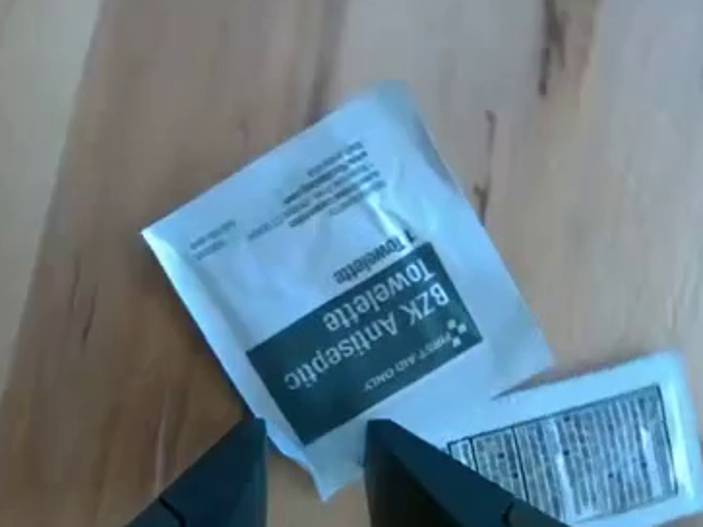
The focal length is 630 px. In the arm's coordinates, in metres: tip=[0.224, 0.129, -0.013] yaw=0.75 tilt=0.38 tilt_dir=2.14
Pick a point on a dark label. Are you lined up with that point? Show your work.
Dark label: pixel (392, 328)
Where the gripper would land: (326, 443)
Gap right in the image ≈ 0.010 m
Gap up in the image ≈ 0.021 m
Image right, in the arm's axes = (cos(yaw), sin(yaw)) = (cos(0.75), sin(0.75)) = (0.732, 0.682)
Image up, in the arm's axes = (-sin(yaw), cos(yaw)) = (-0.682, 0.732)
Move = gap right * image right + gap up * image up = 0.010 * (0.732, 0.682) + 0.021 * (-0.682, 0.732) = (-0.007, 0.022) m
Goal = tip + move = (0.224, 0.129) + (-0.007, 0.022) = (0.217, 0.151) m
Distance to move = sqrt((-0.007)^2 + 0.022^2) = 0.023 m
Lined up (within 0.02 m)? 0.023 >= 0.02, so no
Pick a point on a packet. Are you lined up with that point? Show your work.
Packet: pixel (332, 260)
Where the gripper would land: (326, 443)
Gap right in the image ≈ 0.000 m
Gap up in the image ≈ 0.032 m
Image right, in the arm's axes = (cos(yaw), sin(yaw)) = (cos(0.75), sin(0.75)) = (0.732, 0.682)
Image up, in the arm's axes = (-sin(yaw), cos(yaw)) = (-0.682, 0.732)
Move = gap right * image right + gap up * image up = 0.000 * (0.732, 0.682) + 0.032 * (-0.682, 0.732) = (-0.022, 0.023) m
Goal = tip + move = (0.224, 0.129) + (-0.022, 0.023) = (0.202, 0.152) m
Distance to move = sqrt((-0.022)^2 + 0.023^2) = 0.032 m
Lined up (within 0.02 m)? 0.032 >= 0.02, so no
